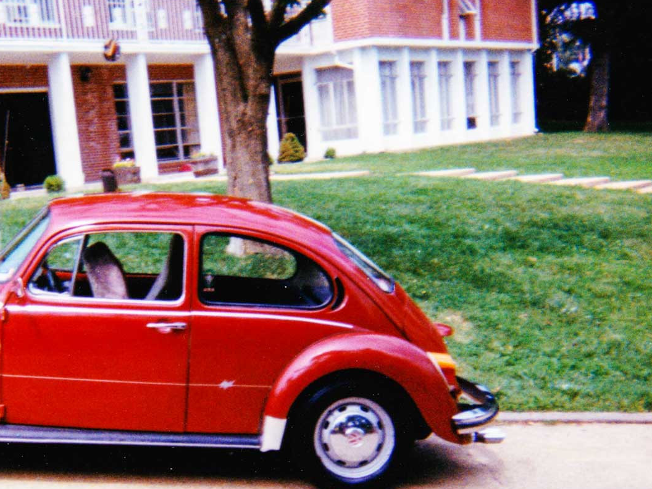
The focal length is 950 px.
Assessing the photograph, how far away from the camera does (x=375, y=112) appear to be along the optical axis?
2987cm

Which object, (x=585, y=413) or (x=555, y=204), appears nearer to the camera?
(x=585, y=413)

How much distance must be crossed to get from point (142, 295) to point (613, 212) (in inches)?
336

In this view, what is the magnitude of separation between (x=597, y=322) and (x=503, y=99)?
95.6ft

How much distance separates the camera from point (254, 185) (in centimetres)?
1019

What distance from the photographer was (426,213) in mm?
12456

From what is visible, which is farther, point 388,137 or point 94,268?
point 388,137

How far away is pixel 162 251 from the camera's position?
566 centimetres

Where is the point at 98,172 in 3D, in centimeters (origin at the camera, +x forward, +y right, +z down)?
(2401, -582, -185)

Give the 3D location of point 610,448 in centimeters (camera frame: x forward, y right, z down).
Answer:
(660, 188, 136)

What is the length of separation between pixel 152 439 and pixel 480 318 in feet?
14.6

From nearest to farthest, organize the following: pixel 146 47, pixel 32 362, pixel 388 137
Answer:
pixel 32 362 < pixel 146 47 < pixel 388 137

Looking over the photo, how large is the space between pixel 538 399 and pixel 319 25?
23.9 meters

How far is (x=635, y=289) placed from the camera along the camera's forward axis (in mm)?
9837

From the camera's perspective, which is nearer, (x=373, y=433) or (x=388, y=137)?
(x=373, y=433)

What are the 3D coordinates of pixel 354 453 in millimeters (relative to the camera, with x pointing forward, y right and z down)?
(5354, 156, 1169)

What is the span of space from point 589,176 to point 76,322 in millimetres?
15064

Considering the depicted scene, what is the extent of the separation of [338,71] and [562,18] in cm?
2028

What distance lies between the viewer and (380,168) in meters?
21.2

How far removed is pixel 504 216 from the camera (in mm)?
12393

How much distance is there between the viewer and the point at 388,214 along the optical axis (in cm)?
1233

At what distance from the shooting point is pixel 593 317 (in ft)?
29.9

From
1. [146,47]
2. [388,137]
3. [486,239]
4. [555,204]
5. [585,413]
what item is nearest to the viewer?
[585,413]
